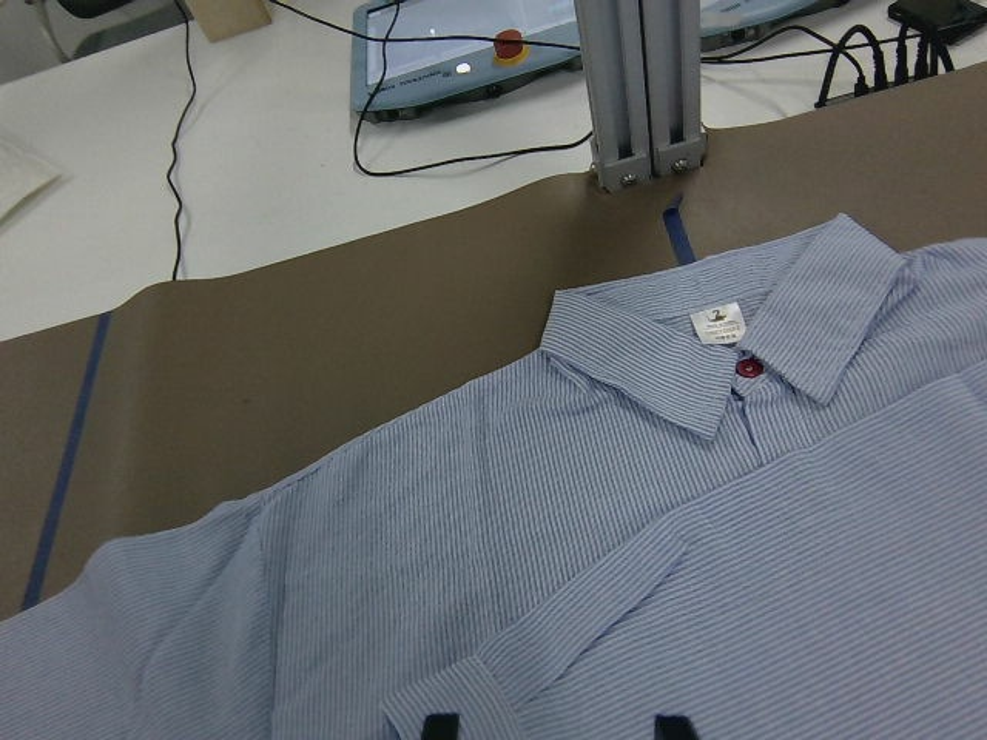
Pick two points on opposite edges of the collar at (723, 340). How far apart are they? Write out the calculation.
Real span ~ 15.8 cm
Endpoints: (591, 377), (887, 296)
Span in pixels = sqrt((887 - 591)**2 + (377 - 296)**2) = 307 px
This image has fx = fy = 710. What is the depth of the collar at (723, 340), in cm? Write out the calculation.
Depth = focal length * real span / span in pixels = 710 * 15.8 / 307 = 36.5 cm
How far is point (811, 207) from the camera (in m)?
0.419
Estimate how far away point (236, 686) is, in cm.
33.2
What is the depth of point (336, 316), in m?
0.459
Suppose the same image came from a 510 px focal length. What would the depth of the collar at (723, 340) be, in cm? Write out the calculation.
Depth = focal length * real span / span in pixels = 510 * 15.8 / 307 = 26.2 cm
